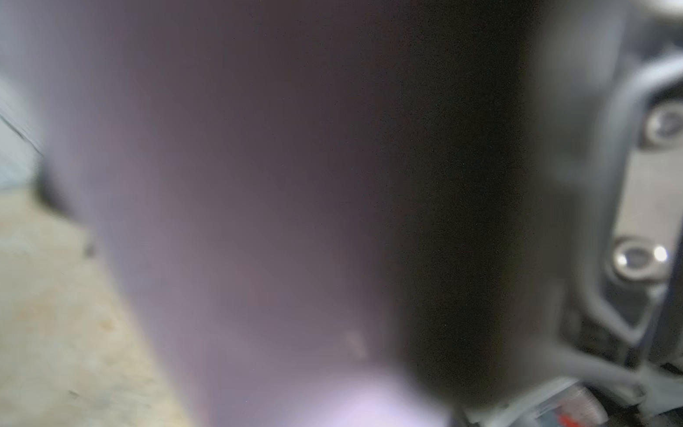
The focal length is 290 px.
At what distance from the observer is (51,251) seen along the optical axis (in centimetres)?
41.4

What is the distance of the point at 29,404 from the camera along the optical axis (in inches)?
11.11

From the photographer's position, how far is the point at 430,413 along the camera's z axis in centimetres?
4.5

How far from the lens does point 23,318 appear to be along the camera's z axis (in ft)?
1.104

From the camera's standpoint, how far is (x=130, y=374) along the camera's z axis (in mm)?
343

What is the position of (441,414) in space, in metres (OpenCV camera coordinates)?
(0.016, 0.030, 0.045)

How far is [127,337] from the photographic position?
0.374m

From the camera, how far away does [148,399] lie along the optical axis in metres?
0.333

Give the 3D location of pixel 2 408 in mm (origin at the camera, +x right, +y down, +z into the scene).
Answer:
(-326, 175, 272)

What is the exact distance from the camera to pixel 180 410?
339mm

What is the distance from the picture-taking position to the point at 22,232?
0.417 metres
